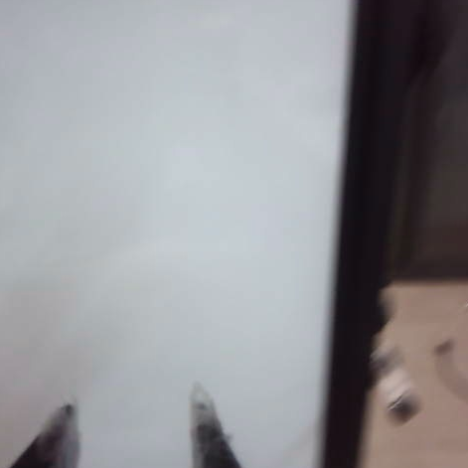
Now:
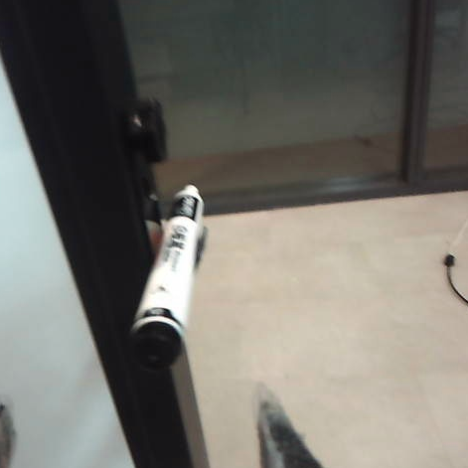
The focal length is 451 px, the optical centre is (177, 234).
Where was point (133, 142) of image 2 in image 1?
[372, 318]
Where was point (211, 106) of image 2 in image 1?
hidden
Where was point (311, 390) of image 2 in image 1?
hidden
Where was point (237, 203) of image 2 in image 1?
hidden
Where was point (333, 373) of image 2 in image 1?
hidden
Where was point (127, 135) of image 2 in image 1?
[371, 316]
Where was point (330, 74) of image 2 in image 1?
hidden
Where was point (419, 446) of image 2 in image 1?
out of view
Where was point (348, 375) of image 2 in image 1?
hidden
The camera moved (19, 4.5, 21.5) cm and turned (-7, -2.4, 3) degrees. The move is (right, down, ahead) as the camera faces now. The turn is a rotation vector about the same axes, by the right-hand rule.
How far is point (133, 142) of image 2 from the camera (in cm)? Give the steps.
Same point in image 1: (372, 318)
Lens distortion: small
With the camera's turn undone = (372, 318) rotated by (7, 2.4, -3) degrees = (395, 252)
Parallax in x = 395 − 133 = 262 px
Pixels from centre = 395 − 177 = 218 px
Depth = (focal length × move right − pixels from centre × move ahead) ÷ parallax = (451 × 19 − 218 × 21.5) ÷ 262 = (8569 − 4687) ÷ 262 = 3882 ÷ 262 = 14.8 cm
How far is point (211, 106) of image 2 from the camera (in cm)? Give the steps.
Same point in image 1: hidden, so can't triangulate
Estimated depth ≈ 173.6 cm
